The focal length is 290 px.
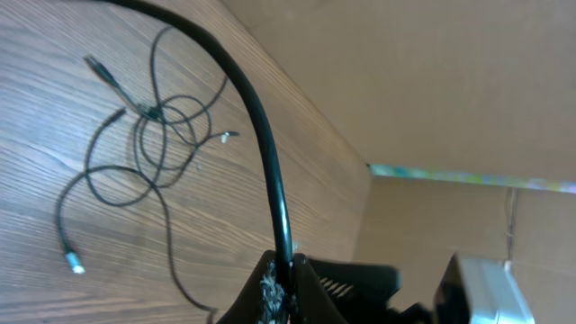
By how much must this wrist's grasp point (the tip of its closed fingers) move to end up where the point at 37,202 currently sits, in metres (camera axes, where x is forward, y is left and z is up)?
(0.265, 0.313, -0.017)

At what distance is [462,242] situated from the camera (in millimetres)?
869

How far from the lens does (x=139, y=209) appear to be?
458 mm

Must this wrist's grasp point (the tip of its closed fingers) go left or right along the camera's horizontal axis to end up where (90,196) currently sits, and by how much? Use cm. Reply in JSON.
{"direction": "left", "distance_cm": 27.6}

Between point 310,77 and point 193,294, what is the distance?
0.531 metres

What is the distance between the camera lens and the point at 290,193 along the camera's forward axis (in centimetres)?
75.0

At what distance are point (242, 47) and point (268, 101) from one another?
0.129 meters

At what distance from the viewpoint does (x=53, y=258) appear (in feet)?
1.233

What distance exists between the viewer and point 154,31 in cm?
46.2

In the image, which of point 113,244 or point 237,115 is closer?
point 113,244

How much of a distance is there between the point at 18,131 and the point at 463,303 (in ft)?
1.527

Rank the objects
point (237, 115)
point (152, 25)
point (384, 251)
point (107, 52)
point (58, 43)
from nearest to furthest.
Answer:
point (58, 43) → point (107, 52) → point (152, 25) → point (237, 115) → point (384, 251)

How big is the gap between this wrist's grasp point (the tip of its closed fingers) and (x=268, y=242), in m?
0.622

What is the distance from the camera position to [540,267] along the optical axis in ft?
2.460

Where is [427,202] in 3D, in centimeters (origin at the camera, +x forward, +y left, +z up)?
(97.6, -46.6, -13.5)

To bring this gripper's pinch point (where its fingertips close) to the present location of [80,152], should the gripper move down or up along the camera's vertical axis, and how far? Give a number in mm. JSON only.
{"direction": "up", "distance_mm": 47}

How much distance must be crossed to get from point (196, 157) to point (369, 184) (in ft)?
2.511

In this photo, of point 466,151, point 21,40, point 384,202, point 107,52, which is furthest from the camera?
point 384,202

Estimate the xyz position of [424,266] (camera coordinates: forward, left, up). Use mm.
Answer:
(899, -419, -323)

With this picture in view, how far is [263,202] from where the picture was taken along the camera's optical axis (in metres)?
0.674

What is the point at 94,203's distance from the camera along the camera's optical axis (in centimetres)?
40.9

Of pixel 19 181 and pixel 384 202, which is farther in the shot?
pixel 384 202

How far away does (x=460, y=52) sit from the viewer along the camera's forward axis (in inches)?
19.65

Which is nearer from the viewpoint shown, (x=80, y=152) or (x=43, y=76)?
(x=43, y=76)

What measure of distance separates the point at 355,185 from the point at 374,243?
0.210 metres

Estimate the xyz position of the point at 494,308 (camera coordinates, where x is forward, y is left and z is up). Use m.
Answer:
(0.124, -0.088, -0.063)

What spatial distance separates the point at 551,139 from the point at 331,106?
494mm
